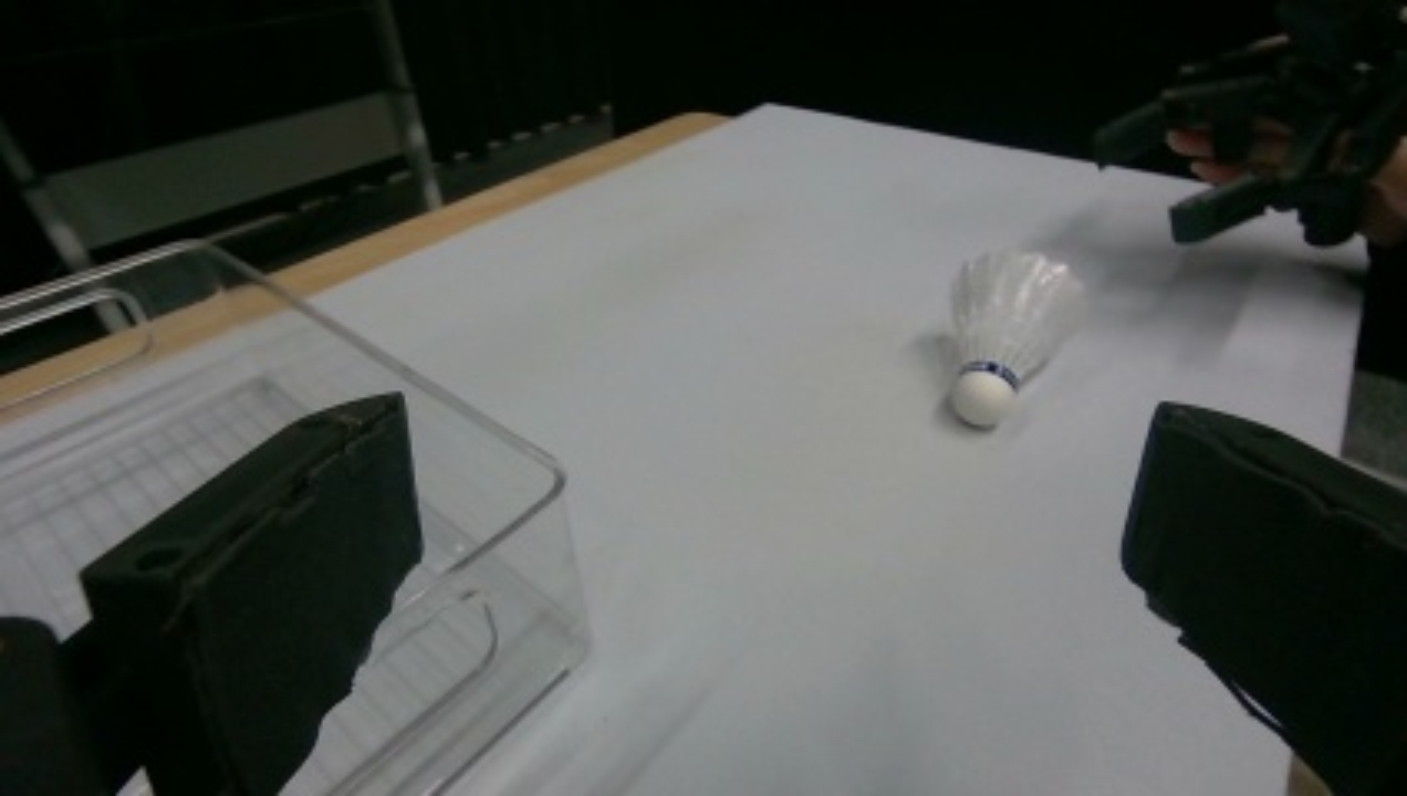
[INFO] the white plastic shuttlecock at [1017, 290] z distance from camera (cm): 33
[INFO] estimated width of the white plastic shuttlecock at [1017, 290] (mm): 50
